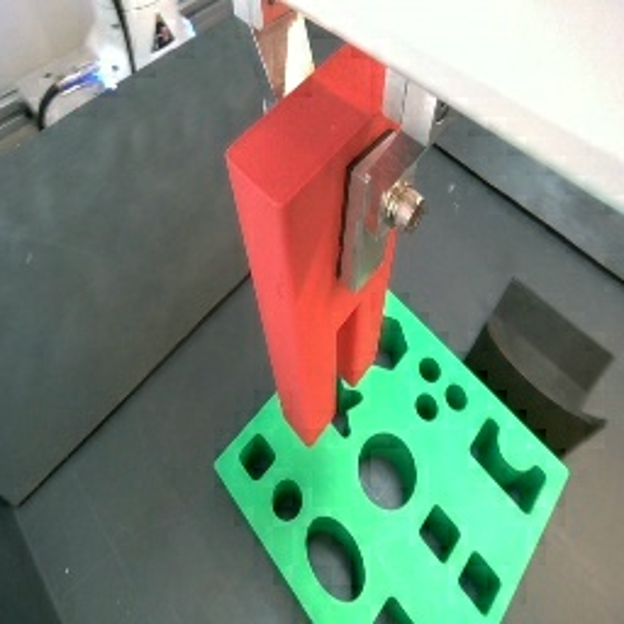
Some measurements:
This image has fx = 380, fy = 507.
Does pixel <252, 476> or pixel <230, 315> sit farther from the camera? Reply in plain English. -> Of pixel <252, 476> and pixel <230, 315>, the one farther from the camera is pixel <230, 315>.
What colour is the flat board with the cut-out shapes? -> The board is green.
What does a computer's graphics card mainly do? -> A graphics card mainly produces the images that are shown on a screen.
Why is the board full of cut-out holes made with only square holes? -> It isn't, as the board also has round, oval and other shaped holes.
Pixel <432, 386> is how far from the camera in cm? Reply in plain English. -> The camera is separated from pixel <432, 386> by 37.4 centimetres.
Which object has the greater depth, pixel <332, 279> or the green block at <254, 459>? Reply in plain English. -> Of pixel <332, 279> and the green block at <254, 459>, the more remote from the camera is the green block at <254, 459>.
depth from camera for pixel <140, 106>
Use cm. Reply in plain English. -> Pixel <140, 106> appears at a camera distance of 38.5 centimetres.
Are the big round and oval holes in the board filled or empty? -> The big round and oval holes are empty.
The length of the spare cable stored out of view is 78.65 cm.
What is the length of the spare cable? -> The spare cable is 78.65 cm long.
